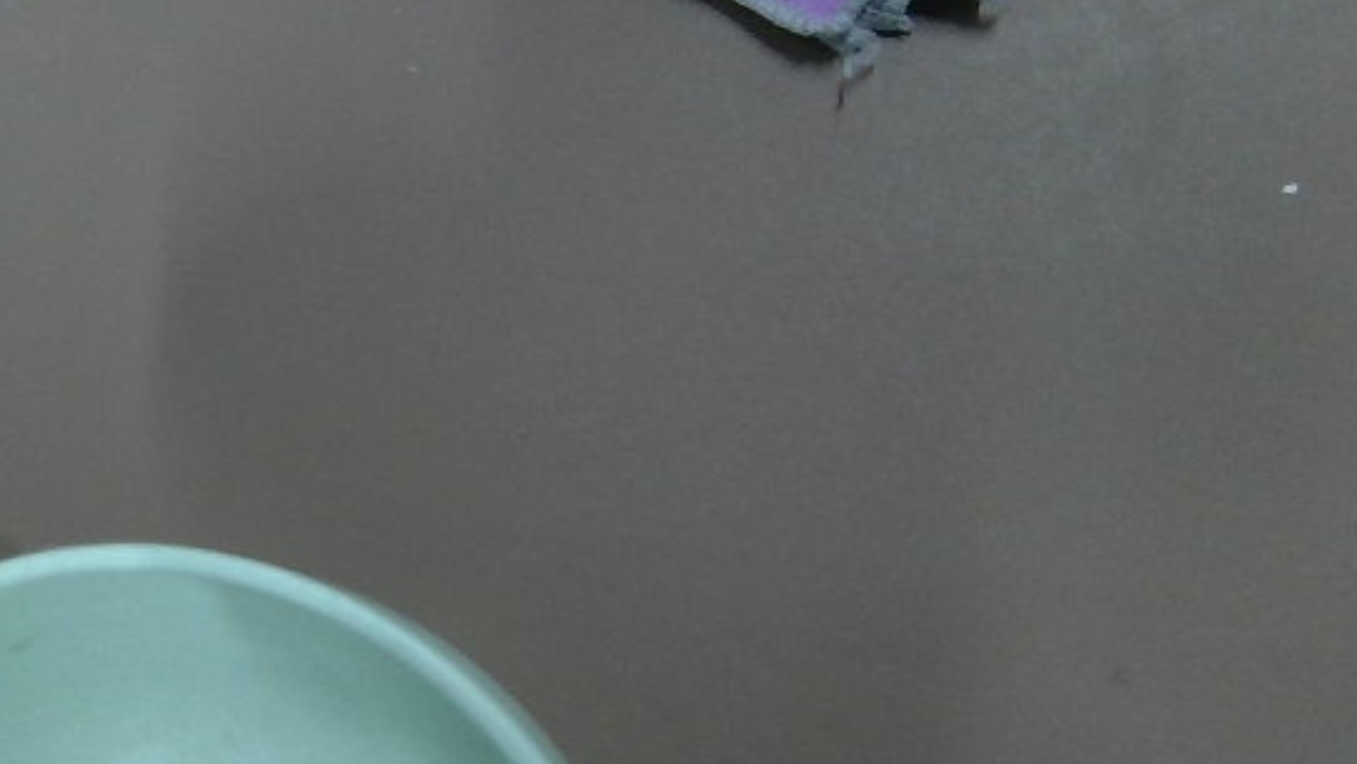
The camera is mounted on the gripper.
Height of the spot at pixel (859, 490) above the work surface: 0.0 cm
